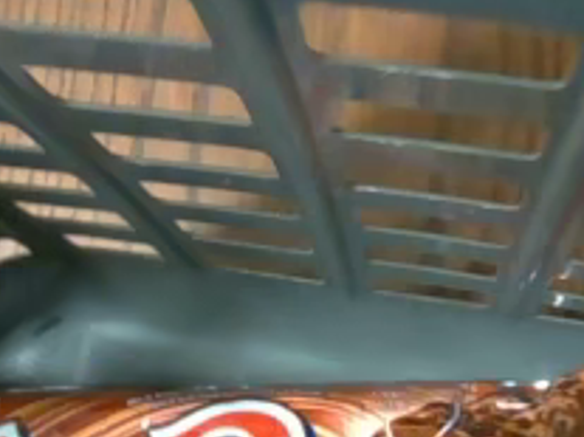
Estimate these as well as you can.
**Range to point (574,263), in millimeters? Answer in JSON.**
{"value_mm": 156}

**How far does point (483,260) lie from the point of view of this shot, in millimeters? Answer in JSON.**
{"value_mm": 165}

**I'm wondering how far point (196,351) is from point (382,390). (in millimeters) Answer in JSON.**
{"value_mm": 48}

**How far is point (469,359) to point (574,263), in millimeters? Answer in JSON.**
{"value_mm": 60}

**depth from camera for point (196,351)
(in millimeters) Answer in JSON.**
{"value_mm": 222}

